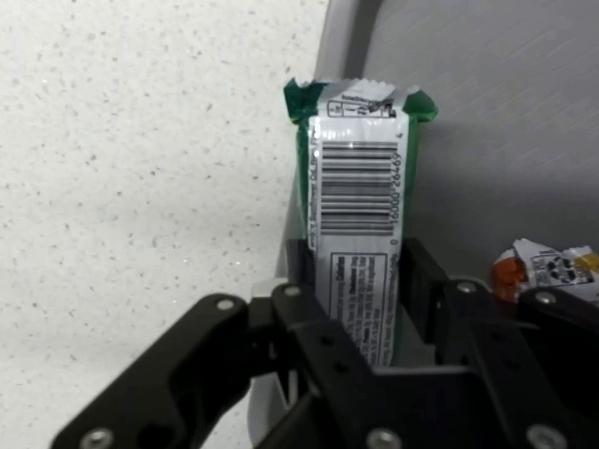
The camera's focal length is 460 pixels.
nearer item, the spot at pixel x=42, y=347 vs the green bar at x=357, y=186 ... The green bar at x=357, y=186
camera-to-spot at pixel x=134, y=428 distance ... 78 mm
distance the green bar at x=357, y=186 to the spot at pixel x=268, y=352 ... 63 mm
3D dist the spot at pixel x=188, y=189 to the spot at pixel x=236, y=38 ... 74 mm
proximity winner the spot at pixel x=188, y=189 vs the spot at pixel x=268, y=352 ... The spot at pixel x=268, y=352
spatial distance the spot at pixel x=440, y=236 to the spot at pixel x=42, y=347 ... 228 mm
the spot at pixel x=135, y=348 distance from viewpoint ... 253 mm
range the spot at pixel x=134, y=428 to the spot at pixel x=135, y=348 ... 190 mm
